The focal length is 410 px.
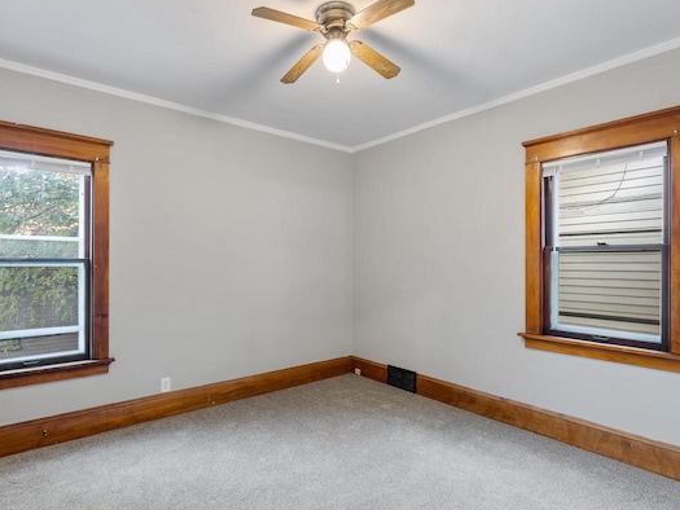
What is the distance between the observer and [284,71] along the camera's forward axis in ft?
9.73

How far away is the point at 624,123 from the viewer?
2.86 meters

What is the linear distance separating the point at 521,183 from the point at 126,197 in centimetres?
318

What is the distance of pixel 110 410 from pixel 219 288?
4.30 feet

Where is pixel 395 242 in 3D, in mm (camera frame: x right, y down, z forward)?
(582, -128, 4405)

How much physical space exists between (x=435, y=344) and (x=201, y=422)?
2.21 metres

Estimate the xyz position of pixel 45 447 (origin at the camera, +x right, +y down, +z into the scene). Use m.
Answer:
(-2.06, 1.35, 2.76)

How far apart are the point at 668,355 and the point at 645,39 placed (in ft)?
6.38

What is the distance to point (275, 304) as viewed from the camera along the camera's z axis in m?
4.20

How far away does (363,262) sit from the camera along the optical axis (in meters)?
4.78

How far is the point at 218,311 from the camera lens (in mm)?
3758

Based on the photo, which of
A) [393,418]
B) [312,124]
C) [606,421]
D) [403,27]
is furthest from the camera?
[312,124]

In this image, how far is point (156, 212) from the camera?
3377 mm

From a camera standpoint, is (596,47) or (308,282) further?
(308,282)

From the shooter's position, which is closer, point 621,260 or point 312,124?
point 621,260

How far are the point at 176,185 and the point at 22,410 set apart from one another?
6.59 feet

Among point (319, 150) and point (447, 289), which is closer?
point (447, 289)

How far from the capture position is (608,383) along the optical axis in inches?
114

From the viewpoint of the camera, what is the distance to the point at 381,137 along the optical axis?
4.52 meters

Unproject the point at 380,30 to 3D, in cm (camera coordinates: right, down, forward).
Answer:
(23, -132, 247)

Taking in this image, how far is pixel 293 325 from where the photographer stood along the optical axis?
14.3 feet

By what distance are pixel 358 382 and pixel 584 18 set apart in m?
3.60

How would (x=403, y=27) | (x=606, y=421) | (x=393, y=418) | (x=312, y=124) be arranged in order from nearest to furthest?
(x=403, y=27) → (x=606, y=421) → (x=393, y=418) → (x=312, y=124)
